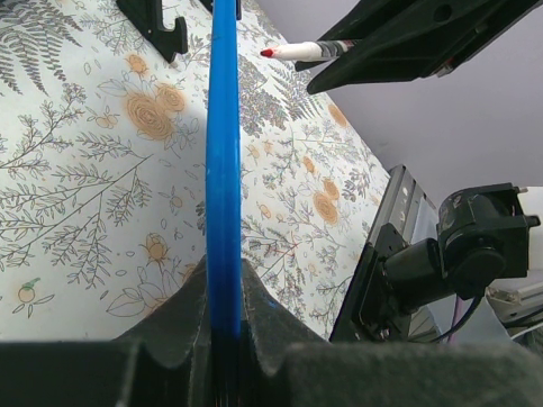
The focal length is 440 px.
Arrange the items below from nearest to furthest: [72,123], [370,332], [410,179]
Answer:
[72,123], [370,332], [410,179]

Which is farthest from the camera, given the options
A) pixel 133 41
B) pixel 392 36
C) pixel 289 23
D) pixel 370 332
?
pixel 289 23

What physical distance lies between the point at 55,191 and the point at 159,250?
0.074m

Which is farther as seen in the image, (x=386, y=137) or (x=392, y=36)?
(x=386, y=137)

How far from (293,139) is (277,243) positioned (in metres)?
0.164

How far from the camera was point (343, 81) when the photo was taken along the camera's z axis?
0.912ft

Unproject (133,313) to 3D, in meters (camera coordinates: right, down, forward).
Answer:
(-0.080, 0.063, 0.247)

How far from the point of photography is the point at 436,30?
26.0cm

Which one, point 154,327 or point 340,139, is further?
point 340,139

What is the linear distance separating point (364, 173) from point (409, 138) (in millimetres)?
145

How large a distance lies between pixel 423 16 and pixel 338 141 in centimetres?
36.7

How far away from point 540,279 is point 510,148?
228mm

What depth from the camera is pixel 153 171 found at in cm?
31.8

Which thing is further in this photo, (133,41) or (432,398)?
(133,41)

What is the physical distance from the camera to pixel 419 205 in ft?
2.318

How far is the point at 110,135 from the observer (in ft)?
0.997

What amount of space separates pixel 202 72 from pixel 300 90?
0.632 feet

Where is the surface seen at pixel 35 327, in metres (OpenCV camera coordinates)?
(-0.115, 0.061, 0.203)

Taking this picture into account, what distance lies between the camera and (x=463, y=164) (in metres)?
0.705

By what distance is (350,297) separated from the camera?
1.407 feet

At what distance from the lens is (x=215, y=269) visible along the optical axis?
8.6cm

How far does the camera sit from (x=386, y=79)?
28.9 cm

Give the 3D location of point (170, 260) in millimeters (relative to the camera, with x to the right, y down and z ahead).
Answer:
(-67, 38, 287)
